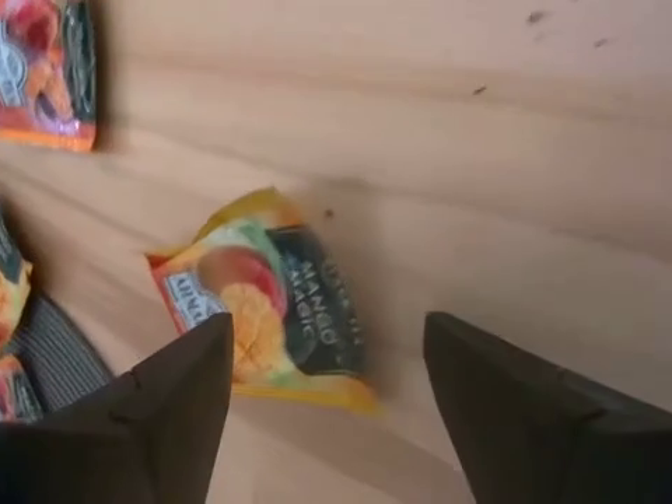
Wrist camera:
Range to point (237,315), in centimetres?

About 13.4 centimetres

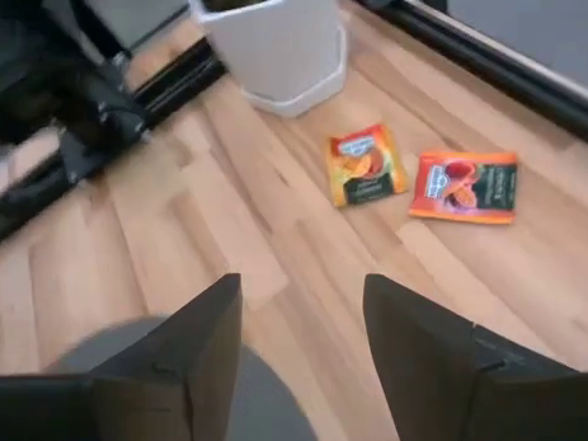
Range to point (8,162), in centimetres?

About 63.8 centimetres

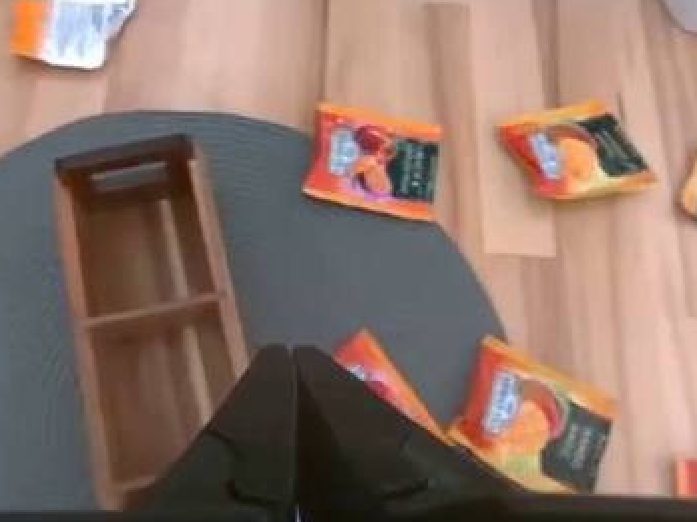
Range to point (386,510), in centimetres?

About 6.1 centimetres

